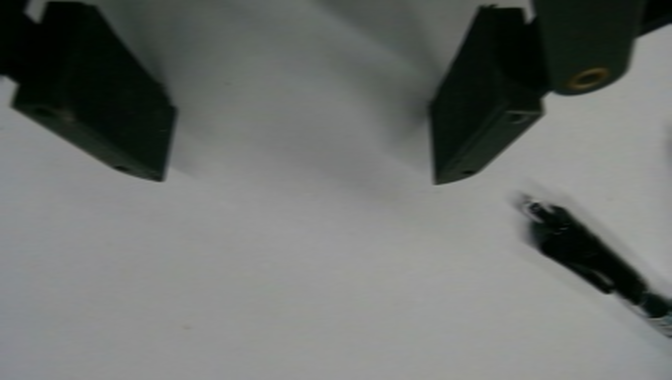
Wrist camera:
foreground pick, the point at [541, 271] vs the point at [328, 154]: the point at [328, 154]
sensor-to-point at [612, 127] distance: 105 millimeters
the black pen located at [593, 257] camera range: 117 millimeters
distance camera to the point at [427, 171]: 112 millimeters
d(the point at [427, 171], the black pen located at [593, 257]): 65 millimeters
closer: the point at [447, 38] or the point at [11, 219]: the point at [447, 38]
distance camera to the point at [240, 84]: 98 millimeters
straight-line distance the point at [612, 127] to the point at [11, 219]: 201 millimeters
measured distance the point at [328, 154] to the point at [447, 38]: 47 millimeters
